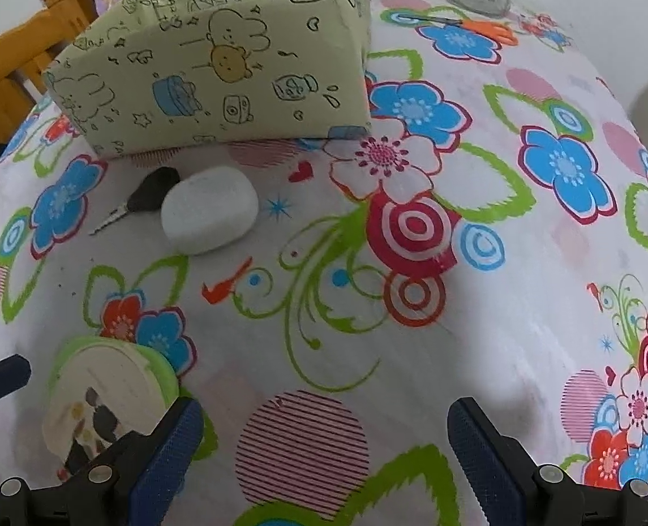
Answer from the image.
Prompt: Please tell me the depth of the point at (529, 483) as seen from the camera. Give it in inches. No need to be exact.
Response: ~2 in

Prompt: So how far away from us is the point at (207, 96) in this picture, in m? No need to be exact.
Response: ~0.17 m

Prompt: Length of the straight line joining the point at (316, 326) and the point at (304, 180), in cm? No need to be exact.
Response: ~9 cm

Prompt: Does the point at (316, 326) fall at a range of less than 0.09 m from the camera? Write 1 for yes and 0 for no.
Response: 0

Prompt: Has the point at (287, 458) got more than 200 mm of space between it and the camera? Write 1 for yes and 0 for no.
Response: 0

